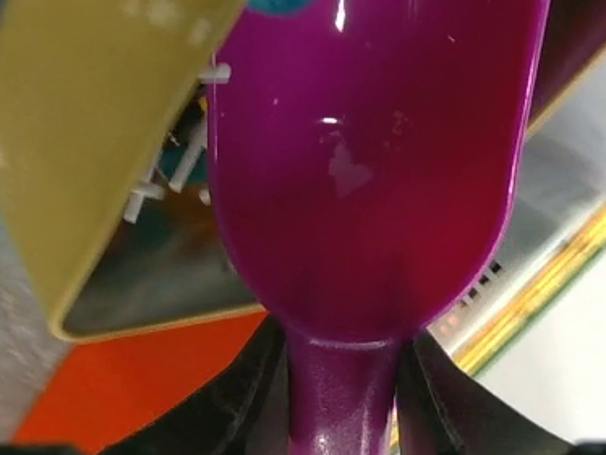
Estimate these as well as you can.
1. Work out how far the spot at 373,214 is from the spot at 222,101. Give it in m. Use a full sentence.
A string stretched from the spot at 373,214 to the spot at 222,101 would measure 0.036 m.
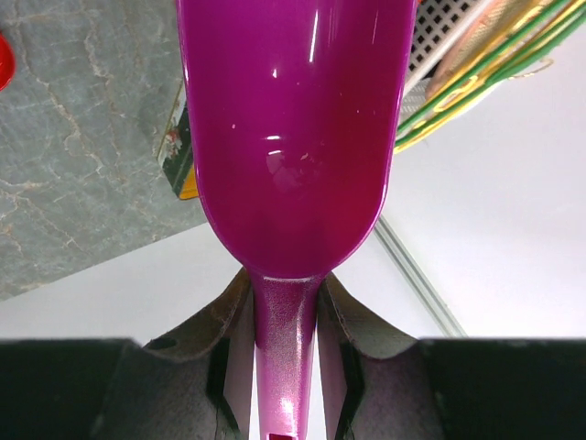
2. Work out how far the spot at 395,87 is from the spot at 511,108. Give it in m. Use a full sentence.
A string stretched from the spot at 395,87 to the spot at 511,108 would measure 0.556 m.
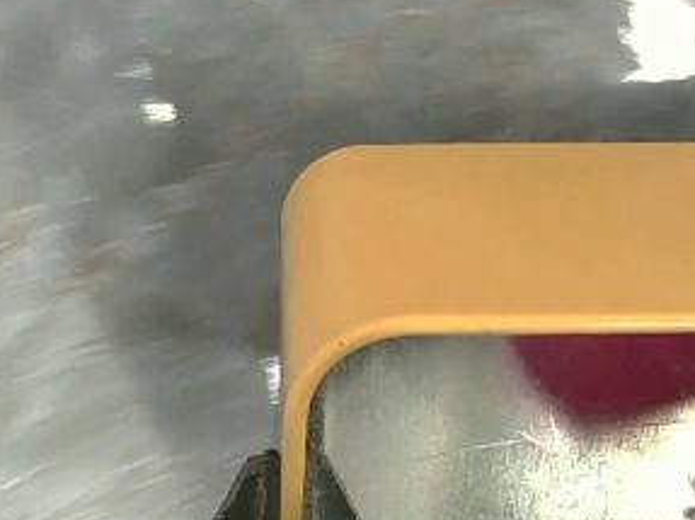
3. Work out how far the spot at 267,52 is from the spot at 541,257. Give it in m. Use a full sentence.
A string stretched from the spot at 267,52 to the spot at 541,257 would measure 0.064 m.
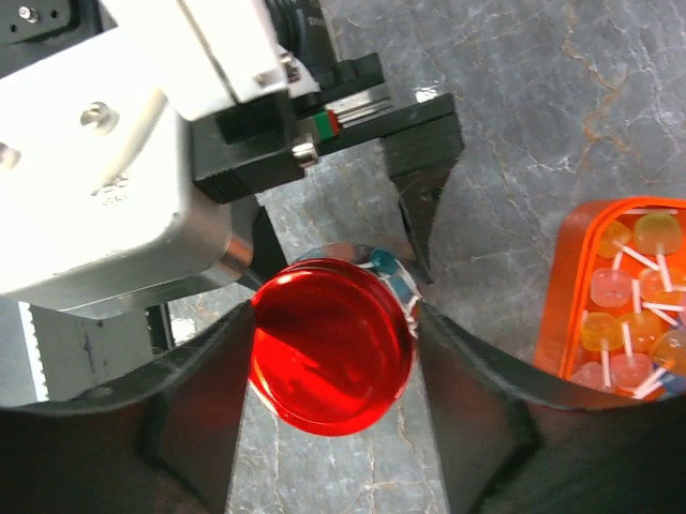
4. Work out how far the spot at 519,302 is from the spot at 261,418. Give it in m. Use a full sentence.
A string stretched from the spot at 519,302 to the spot at 261,418 would measure 0.199 m.
